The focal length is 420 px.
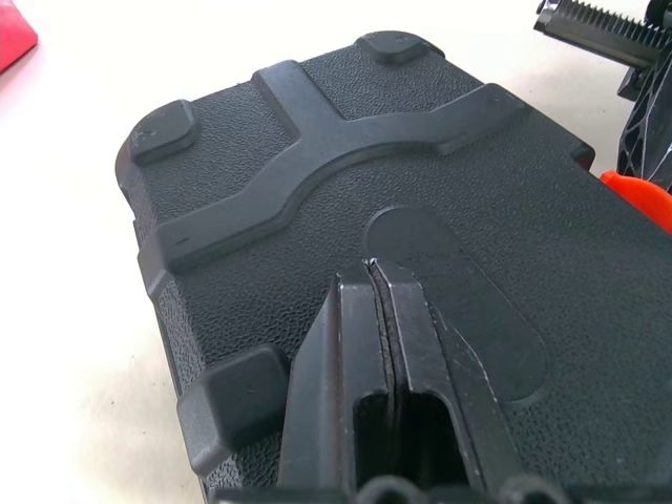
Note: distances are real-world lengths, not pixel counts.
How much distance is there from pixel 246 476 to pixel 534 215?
104mm

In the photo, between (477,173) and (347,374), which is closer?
(347,374)

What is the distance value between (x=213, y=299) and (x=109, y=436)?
7.2 cm

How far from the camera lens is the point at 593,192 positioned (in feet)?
0.41

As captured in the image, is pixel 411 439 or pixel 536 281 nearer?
pixel 411 439

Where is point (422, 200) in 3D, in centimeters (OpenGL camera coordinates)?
(2.7, 1.7, -12.9)

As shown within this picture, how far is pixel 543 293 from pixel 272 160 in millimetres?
95

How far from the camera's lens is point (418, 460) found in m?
0.06

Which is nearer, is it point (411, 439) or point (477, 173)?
point (411, 439)

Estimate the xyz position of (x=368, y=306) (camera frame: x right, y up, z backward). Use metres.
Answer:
(0.006, -0.009, -0.074)

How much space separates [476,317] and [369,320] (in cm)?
4.7

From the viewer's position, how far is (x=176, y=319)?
0.12m

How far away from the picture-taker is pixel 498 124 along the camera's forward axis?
14.6cm

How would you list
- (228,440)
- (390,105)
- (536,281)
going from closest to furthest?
(228,440), (536,281), (390,105)

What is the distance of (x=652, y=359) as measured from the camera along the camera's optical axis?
94 mm

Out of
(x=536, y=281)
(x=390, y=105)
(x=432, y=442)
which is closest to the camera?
(x=432, y=442)

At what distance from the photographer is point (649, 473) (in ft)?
0.27

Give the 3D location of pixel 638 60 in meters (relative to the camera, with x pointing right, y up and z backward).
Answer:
(0.108, 0.069, -0.146)

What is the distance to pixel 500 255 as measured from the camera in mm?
116

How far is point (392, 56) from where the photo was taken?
0.584ft

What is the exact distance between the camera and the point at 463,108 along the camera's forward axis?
0.15 metres

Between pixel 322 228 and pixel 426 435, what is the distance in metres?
0.08

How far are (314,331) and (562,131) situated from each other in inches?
4.86
